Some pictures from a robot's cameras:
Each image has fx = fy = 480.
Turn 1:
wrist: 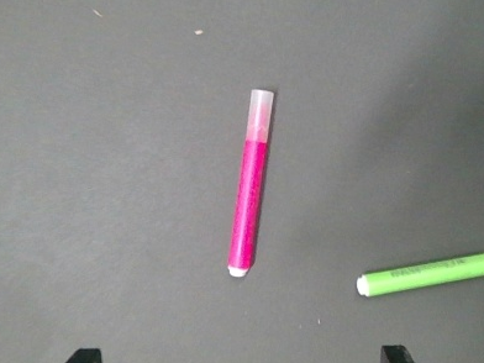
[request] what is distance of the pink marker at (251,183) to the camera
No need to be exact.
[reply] About 0.34 meters
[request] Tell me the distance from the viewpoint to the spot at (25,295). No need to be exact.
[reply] About 0.37 meters
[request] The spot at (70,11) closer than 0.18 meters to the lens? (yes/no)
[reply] No
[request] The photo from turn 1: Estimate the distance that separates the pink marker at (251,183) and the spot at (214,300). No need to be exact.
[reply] About 0.09 meters
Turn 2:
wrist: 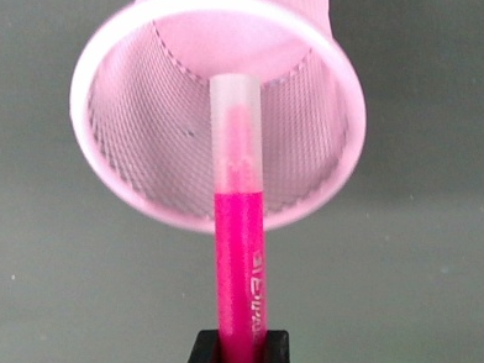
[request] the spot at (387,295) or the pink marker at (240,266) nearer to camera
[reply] The pink marker at (240,266)
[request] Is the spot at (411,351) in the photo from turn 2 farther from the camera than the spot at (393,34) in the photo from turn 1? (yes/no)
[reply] Yes
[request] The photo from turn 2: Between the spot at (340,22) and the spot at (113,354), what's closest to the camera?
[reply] The spot at (340,22)
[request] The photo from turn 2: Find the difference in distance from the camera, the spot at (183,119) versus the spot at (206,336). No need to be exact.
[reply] About 0.06 meters
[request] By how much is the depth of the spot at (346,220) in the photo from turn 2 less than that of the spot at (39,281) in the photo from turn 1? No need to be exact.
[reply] 0.06 meters
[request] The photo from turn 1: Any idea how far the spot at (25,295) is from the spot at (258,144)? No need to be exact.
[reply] About 0.21 meters
